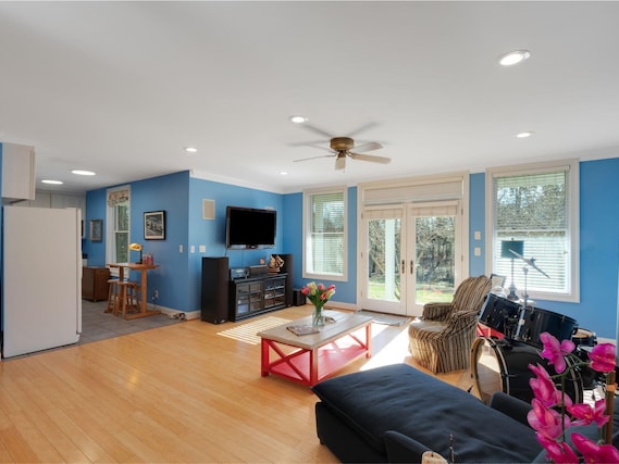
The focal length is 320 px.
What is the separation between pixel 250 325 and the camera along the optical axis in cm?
505

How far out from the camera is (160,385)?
2.94 meters

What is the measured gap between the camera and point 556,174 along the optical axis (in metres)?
4.32

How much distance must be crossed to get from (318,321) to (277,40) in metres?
2.66

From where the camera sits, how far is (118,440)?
2139 mm

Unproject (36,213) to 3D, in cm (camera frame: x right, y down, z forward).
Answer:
(-322, -22, 378)

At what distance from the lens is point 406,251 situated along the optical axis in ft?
18.0

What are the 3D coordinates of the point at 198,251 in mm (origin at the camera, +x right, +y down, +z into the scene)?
(-1881, 333, 5425)

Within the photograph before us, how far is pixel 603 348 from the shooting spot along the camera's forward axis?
69cm

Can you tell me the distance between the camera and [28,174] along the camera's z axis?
3717 millimetres

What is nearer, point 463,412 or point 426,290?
point 463,412

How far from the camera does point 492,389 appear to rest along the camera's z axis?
8.13 ft

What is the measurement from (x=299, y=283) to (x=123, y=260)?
149 inches

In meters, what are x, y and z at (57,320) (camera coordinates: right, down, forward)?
(-3.09, 1.08, 3.92)

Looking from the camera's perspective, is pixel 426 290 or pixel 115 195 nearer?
pixel 426 290

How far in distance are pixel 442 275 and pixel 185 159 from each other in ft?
14.3

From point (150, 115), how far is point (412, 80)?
226 centimetres

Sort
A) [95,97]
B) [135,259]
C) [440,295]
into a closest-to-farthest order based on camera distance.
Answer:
[95,97] < [440,295] < [135,259]

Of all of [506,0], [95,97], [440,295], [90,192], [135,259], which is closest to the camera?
[506,0]

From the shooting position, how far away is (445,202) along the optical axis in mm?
5129

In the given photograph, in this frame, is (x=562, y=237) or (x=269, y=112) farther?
(x=562, y=237)

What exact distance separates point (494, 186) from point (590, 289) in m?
1.77

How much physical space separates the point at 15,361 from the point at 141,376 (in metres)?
1.62
